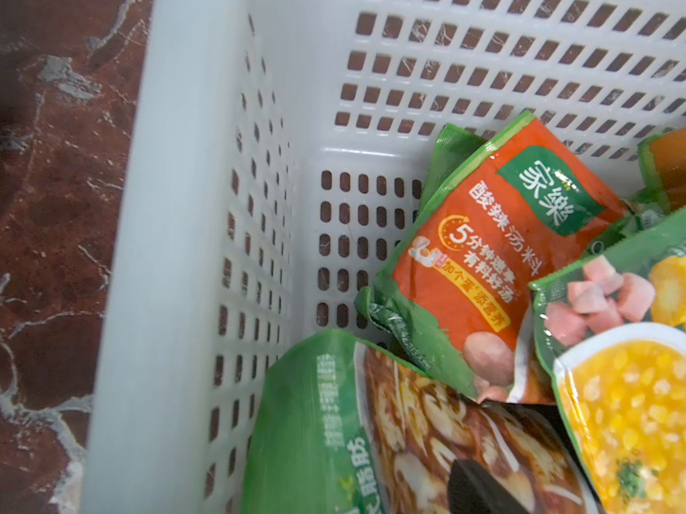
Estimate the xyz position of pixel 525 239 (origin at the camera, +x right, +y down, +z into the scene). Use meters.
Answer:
(0.072, -0.006, 0.154)

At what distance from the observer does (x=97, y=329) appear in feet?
0.490

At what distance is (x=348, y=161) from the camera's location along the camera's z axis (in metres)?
0.188

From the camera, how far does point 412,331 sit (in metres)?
0.139

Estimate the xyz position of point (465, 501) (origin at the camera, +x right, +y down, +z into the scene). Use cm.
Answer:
(2.8, 5.3, 8.5)

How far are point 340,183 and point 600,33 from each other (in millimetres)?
112

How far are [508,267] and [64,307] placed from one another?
0.189 metres

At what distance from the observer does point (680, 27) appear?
0.149 meters

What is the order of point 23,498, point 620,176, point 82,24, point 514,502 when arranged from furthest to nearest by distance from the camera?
1. point 620,176
2. point 82,24
3. point 23,498
4. point 514,502

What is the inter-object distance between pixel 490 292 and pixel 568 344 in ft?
0.097

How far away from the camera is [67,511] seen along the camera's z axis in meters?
0.132

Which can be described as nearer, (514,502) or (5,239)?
(514,502)

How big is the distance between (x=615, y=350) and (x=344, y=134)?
5.37 inches

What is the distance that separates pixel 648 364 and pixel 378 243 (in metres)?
0.109

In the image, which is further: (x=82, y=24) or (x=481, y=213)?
(x=82, y=24)

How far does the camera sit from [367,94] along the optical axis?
0.529 ft

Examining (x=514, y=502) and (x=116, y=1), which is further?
(x=116, y=1)

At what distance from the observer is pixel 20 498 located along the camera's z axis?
0.129 m

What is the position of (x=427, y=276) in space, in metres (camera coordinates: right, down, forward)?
(0.032, 0.007, 0.143)

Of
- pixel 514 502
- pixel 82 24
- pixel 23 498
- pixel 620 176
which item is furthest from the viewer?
pixel 620 176

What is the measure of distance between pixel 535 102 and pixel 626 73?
3.3 centimetres

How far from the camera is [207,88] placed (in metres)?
0.063

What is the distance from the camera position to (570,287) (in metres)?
0.137
